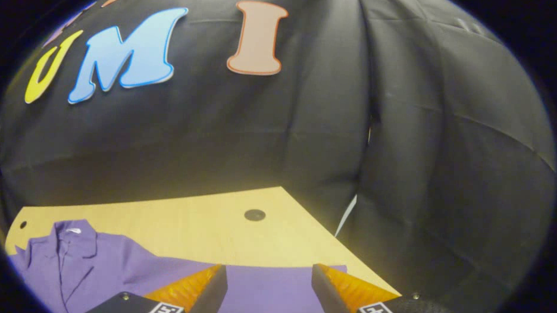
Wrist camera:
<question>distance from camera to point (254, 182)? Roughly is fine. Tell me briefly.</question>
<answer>Estimated at 0.60 m.</answer>
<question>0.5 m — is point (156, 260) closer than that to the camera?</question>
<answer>Yep.</answer>
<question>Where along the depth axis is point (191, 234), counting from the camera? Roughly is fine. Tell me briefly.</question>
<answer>Point (191, 234) sits about 0.34 m away.</answer>
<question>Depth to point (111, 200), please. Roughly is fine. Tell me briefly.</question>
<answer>Estimated at 0.40 m.</answer>
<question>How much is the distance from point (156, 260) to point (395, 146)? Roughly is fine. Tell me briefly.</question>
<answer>Somewhere around 0.62 m.</answer>
